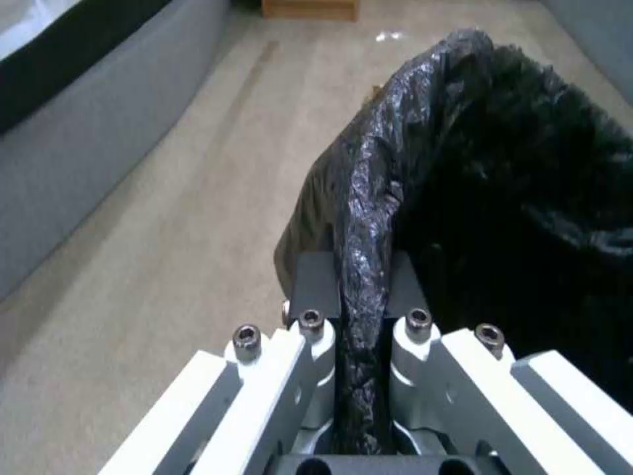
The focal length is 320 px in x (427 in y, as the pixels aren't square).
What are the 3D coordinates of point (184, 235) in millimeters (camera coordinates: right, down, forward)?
(-260, -5, 621)

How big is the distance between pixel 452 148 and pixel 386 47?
1140 mm

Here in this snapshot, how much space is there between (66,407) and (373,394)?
509mm

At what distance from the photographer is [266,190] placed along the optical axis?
27.52 inches

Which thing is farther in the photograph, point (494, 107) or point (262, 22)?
point (262, 22)

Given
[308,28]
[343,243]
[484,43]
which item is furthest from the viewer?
[308,28]

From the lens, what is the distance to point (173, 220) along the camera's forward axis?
646 millimetres

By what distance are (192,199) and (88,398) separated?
0.340 m

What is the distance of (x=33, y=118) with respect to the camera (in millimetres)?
514

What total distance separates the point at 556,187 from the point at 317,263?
152 mm

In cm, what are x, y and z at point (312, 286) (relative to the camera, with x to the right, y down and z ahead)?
(-0.2, 1.2, 11.3)

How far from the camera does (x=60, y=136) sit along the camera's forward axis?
56.7cm

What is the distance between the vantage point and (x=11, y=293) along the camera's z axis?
53.6 cm

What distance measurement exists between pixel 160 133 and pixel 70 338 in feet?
1.486

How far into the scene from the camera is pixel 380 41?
120.6 cm

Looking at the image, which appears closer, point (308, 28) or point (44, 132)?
point (44, 132)

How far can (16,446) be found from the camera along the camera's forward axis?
403mm

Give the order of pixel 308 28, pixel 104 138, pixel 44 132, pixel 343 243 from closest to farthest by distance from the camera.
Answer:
pixel 343 243, pixel 44 132, pixel 104 138, pixel 308 28

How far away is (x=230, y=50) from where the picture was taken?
3.815ft

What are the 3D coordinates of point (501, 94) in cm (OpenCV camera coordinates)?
(8.6, -5.2, 15.2)

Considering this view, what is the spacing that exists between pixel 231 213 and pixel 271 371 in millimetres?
607

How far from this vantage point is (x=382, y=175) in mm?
118

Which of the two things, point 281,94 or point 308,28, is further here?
point 308,28
